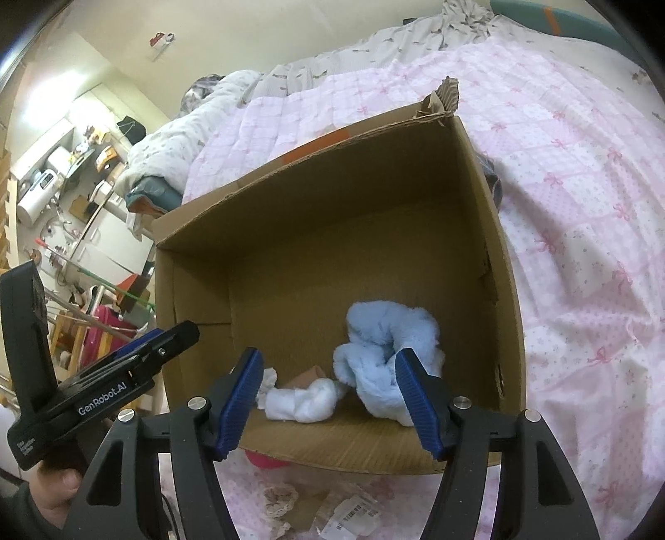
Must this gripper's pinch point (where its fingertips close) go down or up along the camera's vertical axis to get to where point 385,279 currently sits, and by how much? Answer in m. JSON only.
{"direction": "up", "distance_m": 0.043}

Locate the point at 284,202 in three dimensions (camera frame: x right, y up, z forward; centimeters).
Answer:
(-3.5, 6.5, 18.4)

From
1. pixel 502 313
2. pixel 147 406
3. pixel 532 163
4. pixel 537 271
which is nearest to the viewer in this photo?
pixel 502 313

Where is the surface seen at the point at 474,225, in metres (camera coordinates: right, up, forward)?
(0.098, 0.042, 0.151)

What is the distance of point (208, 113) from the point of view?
0.629 meters

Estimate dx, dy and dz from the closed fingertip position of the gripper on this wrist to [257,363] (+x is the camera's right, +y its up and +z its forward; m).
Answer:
(-0.034, 0.002, -0.021)

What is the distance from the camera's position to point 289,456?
0.446 feet

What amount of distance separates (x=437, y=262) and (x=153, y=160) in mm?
632

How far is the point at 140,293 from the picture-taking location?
140.1 centimetres

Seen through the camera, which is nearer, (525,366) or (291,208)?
(525,366)

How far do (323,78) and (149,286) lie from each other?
2.134 m

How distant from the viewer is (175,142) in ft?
1.693

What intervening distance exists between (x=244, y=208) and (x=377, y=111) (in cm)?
37.5

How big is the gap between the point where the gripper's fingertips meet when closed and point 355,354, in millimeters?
42

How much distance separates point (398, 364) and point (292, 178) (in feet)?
0.417

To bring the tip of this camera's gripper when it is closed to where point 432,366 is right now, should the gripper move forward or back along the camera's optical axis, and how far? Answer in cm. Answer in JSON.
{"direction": "forward", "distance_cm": 2.4}

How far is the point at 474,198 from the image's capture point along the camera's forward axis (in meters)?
0.127

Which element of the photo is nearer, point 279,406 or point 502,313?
point 502,313

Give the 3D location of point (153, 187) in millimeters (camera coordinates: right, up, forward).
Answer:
(-402, 227, 447)

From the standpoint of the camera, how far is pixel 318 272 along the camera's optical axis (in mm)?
244

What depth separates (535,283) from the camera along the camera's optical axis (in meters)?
0.173

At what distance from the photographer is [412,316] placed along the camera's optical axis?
0.163 meters

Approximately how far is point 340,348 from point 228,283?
0.613 feet

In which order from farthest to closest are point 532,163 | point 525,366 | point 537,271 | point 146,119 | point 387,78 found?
point 146,119 > point 387,78 > point 532,163 > point 537,271 > point 525,366

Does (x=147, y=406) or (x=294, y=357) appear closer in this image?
(x=294, y=357)

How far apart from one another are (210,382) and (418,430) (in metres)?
0.239

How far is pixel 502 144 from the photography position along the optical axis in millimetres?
232
